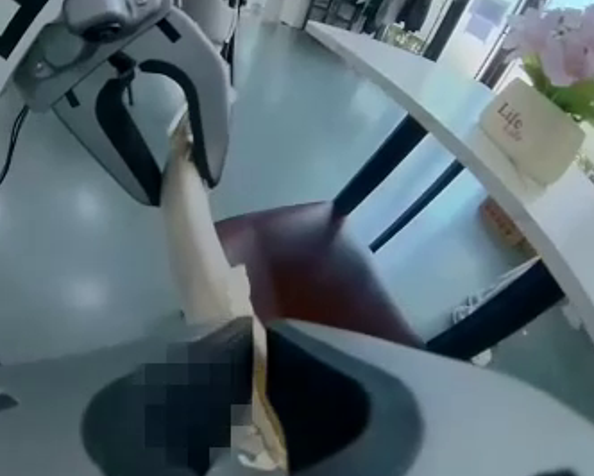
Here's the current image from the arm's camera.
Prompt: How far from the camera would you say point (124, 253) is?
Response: 80.1 centimetres

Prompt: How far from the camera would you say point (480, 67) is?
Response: 233.1 centimetres

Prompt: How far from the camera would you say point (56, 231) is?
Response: 72.6 centimetres

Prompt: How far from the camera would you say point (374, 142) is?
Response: 184.2 centimetres

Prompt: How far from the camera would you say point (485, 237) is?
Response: 165.6 centimetres

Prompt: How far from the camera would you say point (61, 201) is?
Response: 78.3 centimetres

